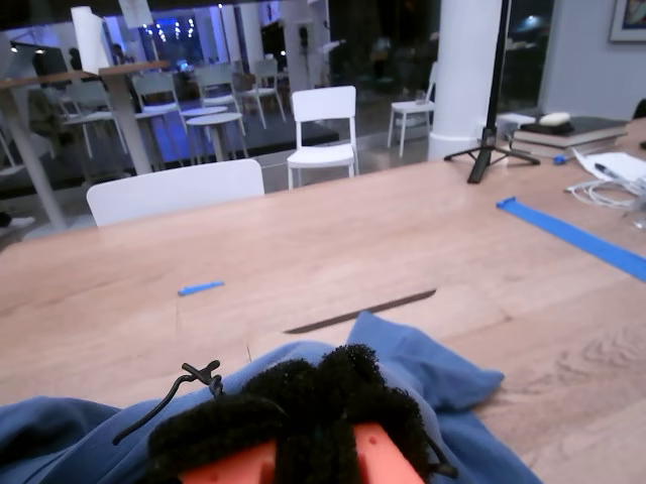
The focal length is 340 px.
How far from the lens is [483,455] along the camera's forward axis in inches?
10.63

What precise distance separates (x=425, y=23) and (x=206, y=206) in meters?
3.137

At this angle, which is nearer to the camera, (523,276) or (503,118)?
(523,276)

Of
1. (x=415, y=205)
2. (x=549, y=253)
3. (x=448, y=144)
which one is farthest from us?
(x=448, y=144)

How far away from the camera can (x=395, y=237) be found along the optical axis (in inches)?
25.11

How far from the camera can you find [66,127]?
2470 millimetres

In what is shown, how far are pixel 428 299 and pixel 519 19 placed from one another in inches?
171.40

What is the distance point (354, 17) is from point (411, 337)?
10.513 ft

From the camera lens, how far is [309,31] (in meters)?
2.828

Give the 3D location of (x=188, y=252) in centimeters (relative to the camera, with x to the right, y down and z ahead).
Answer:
(-21.4, 2.3, 69.1)

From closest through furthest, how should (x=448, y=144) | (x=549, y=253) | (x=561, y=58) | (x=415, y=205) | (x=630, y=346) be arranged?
1. (x=630, y=346)
2. (x=549, y=253)
3. (x=415, y=205)
4. (x=448, y=144)
5. (x=561, y=58)

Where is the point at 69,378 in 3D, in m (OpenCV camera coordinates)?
(-0.275, 0.168, 0.418)

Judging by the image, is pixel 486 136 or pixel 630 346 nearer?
pixel 630 346

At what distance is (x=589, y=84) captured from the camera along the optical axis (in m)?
3.372

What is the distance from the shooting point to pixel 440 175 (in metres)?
0.895

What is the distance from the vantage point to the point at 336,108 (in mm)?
2078

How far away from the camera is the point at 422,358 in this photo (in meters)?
0.361

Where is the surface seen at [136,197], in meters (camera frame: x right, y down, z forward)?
(-0.390, -0.109, 0.850)

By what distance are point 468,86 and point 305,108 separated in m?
0.941

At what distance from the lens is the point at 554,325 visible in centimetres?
40.8

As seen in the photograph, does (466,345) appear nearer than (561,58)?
Yes

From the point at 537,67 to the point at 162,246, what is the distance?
15.117 ft

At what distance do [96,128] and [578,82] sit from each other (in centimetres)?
455.1
